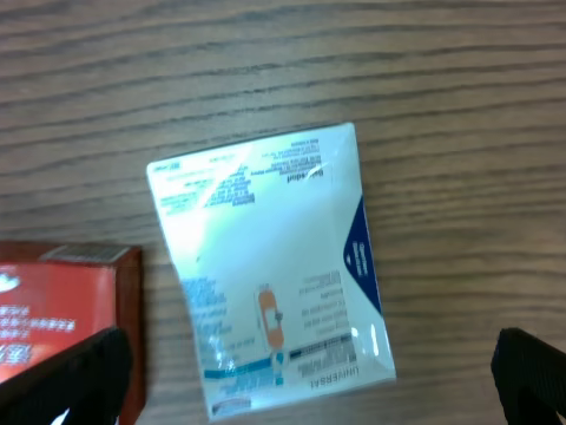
(1) How long would a straight line from point 548,366 to point 394,344 be? [centimetres] Reply in plain English.
Solution: Somewhere around 13.1 cm.
(2) What's the range from the camera to point 186,267? [centimetres] Reply in plain English.
Solution: The camera is 14.8 cm from point 186,267.
(3) Depth reading at point 394,344? [centimetres] Reply in plain English.
Solution: The depth is 19.5 cm.
(4) Say the depth of point 548,366. [centimetres] Reply in plain English.
Solution: About 7.0 cm from the camera.
(5) For this image, determine the depth of point 120,218. [centimetres] Reply in plain English.
Solution: I'd estimate 18.7 cm.
